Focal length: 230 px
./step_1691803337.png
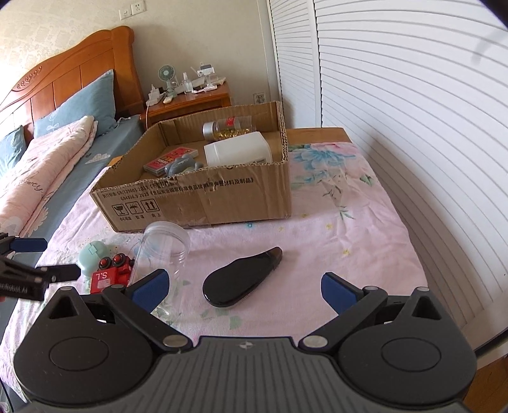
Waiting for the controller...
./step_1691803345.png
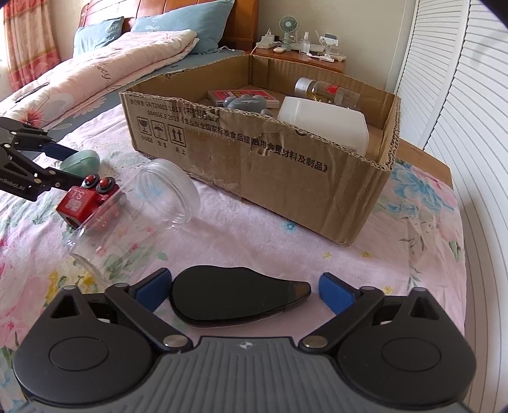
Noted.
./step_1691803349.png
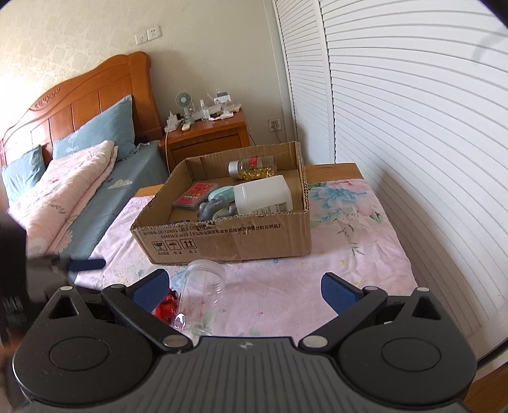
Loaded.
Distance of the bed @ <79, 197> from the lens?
83.0 centimetres

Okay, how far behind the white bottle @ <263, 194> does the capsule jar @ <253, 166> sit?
11.3 centimetres

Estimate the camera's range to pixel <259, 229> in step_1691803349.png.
29.2 centimetres

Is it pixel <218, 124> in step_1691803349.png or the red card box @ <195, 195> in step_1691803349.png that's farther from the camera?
pixel <218, 124> in step_1691803349.png

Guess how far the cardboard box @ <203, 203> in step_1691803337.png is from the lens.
26.5 centimetres

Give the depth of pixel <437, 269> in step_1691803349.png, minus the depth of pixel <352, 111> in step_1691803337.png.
-18.2 centimetres

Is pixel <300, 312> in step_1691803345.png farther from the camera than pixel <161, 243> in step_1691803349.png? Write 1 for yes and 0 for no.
0

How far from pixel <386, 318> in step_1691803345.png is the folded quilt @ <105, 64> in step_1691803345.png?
97.3 centimetres

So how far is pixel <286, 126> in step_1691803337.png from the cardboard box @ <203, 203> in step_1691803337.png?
139.2 centimetres

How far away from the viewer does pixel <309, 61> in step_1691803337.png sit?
73.6 centimetres

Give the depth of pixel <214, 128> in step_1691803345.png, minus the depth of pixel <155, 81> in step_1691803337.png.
-110.0 centimetres

